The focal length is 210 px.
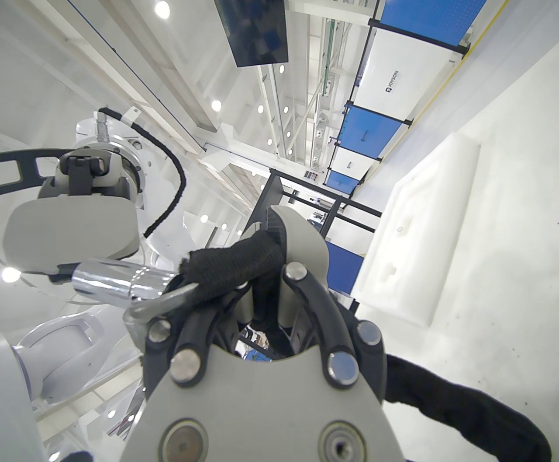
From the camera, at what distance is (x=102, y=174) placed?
12.8 centimetres

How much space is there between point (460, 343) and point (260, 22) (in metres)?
3.73

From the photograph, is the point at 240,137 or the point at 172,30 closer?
the point at 172,30

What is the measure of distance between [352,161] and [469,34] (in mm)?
2809

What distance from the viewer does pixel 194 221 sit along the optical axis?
577.0 centimetres

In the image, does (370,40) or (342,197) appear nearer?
(342,197)

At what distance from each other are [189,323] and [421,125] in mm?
3774

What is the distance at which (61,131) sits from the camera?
269.4 centimetres

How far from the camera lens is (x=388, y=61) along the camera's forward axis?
264.4cm

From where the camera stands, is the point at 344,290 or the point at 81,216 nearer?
the point at 81,216

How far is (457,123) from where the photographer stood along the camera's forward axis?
5.625ft

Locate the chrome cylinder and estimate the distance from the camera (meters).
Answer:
(114, 280), 0.093 meters

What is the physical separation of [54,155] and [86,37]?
3.22m

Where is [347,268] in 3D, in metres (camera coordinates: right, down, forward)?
(0.814, 0.440, 2.082)

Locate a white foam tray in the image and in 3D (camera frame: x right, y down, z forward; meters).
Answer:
(414, 246), at (0.218, 0.031, 0.295)

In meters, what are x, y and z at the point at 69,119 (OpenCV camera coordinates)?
(-2.657, -1.440, 2.700)

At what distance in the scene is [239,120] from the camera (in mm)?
5258

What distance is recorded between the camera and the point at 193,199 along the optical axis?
5441mm

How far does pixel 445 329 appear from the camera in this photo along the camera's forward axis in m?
0.22
